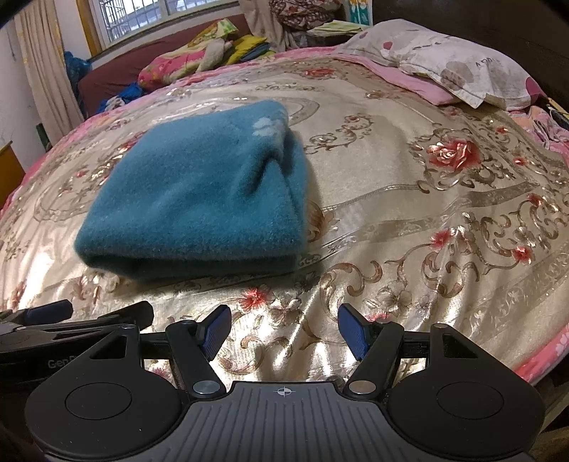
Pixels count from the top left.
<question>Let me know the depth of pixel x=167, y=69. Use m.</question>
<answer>around 1.381 meters</answer>
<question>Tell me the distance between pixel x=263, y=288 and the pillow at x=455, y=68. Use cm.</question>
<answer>around 59.0 centimeters</answer>
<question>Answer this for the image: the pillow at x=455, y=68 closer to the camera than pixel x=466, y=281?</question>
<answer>nope</answer>
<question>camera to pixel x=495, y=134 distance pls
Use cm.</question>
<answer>around 32.3 centimeters</answer>
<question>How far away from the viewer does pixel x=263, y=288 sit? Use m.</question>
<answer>around 0.211 meters</answer>
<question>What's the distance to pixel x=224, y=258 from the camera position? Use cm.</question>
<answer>around 20.6 centimeters</answer>
